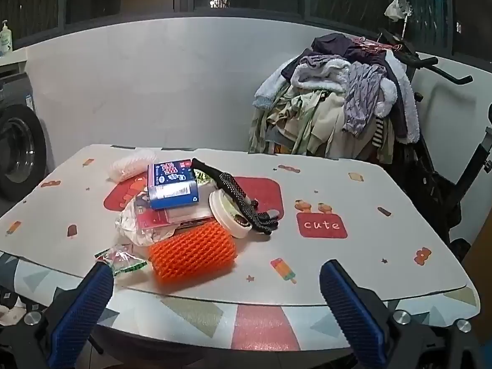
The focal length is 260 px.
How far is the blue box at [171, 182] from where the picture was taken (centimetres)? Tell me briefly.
Seen from the camera, the blue box at [171, 182] lies at a depth of 39.8 cm.

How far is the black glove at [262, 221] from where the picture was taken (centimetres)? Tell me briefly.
Seen from the camera, the black glove at [262, 221] lies at a depth of 44.9 cm.

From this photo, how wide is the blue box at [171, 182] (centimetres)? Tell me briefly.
Side to side, the width of the blue box at [171, 182] is about 7.6 cm.

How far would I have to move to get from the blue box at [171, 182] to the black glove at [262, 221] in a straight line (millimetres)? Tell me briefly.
The blue box at [171, 182] and the black glove at [262, 221] are 173 mm apart.

